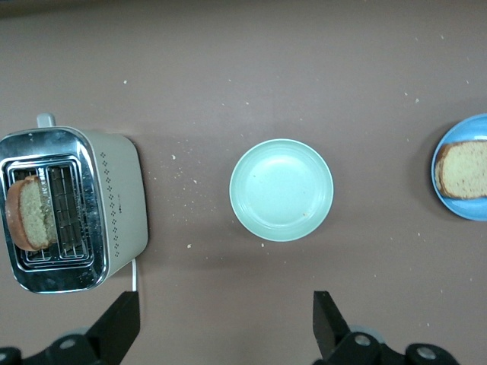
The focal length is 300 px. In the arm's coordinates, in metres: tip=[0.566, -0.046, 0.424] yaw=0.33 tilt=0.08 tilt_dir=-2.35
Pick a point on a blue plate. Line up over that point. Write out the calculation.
Blue plate: pixel (281, 182)
Spot straight below the gripper: (256, 190)
Offset right in the picture ~ 0.051 m
Offset up in the picture ~ 0.016 m
Picture right, in the arm's axes = (cos(yaw), sin(yaw)) = (cos(0.33), sin(0.33)) = (0.946, 0.324)
Picture up, in the arm's axes = (-sin(yaw), cos(yaw)) = (-0.324, 0.946)
Move = offset right * picture right + offset up * picture up = 0.051 * (0.946, 0.324) + 0.016 * (-0.324, 0.946) = (0.043, 0.032) m
New position = tip + move = (0.566, -0.046) + (0.043, 0.032) = (0.609, -0.014) m
Distance to move = sqrt(0.043**2 + 0.032**2) = 0.054 m
Already lined up (within 0.02 m)? 0.054 >= 0.02, so no
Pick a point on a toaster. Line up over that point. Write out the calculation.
Toaster: pixel (87, 169)
Spot straight below the gripper: (256, 190)
Offset right in the picture ~ -0.234 m
Offset up in the picture ~ 0.059 m
Picture right, in the arm's axes = (cos(yaw), sin(yaw)) = (cos(0.33), sin(0.33)) = (0.946, 0.324)
Picture up, in the arm's axes = (-sin(yaw), cos(yaw)) = (-0.324, 0.946)
Move = offset right * picture right + offset up * picture up = -0.234 * (0.946, 0.324) + 0.059 * (-0.324, 0.946) = (-0.240, -0.020) m
New position = tip + move = (0.566, -0.046) + (-0.240, -0.020) = (0.326, -0.066) m
Distance to move = sqrt((-0.240)**2 + (-0.020)**2) = 0.241 m
Already lined up (within 0.02 m)? 0.241 >= 0.02, so no
